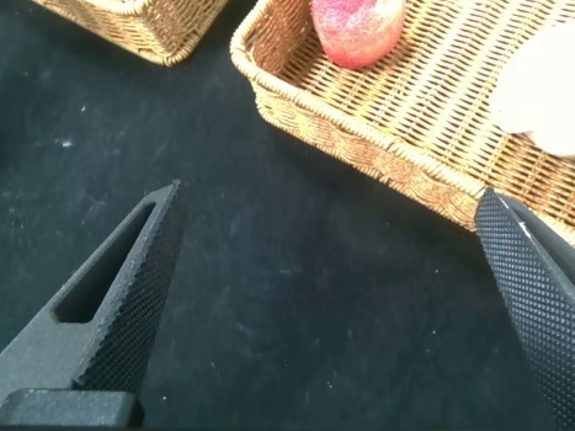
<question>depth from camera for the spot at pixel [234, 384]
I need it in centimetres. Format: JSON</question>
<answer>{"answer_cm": 27.6}</answer>
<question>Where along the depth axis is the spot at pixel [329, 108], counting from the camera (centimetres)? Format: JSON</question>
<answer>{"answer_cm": 24.2}</answer>
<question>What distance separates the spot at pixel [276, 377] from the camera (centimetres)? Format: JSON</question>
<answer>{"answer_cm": 27.1}</answer>
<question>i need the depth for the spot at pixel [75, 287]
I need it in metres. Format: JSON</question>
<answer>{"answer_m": 0.086}</answer>
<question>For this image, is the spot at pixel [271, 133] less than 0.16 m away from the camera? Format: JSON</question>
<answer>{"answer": false}</answer>
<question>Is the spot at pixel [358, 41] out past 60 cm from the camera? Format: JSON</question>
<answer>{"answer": false}</answer>
